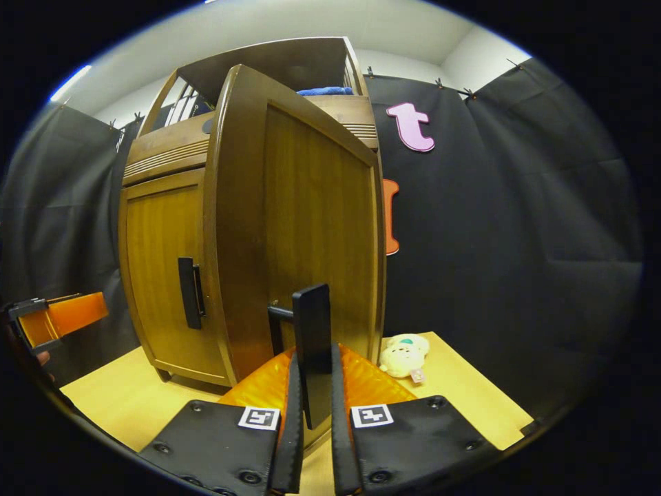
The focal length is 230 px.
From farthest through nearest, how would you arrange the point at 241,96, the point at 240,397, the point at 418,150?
the point at 418,150
the point at 241,96
the point at 240,397

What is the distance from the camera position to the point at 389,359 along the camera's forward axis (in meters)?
0.562

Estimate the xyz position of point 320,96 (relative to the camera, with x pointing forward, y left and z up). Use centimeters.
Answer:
(34.4, 1.2, 34.4)

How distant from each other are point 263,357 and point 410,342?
633mm

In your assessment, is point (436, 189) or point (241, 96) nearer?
point (241, 96)

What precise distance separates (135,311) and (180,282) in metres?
0.228

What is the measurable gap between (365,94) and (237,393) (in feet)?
1.782

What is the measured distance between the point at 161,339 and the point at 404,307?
2.802 feet

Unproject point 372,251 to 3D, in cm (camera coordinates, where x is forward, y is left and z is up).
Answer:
(34.6, -6.6, -0.5)

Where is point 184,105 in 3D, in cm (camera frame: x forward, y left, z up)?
(39.8, 40.4, 47.5)

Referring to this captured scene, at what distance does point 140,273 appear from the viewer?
1.140ft

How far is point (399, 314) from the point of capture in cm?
84.8

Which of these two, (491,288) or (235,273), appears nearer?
(235,273)

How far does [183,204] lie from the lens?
1.138ft

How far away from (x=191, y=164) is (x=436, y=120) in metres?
1.006

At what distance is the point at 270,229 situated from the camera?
0.151 meters

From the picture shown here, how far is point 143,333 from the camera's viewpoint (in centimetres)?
36.0

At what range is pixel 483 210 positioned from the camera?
0.786 meters

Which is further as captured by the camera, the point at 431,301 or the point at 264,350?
the point at 431,301

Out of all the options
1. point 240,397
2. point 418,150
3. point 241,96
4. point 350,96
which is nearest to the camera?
point 240,397

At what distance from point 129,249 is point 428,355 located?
967 millimetres

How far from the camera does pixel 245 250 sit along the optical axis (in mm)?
128

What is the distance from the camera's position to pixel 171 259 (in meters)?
0.353
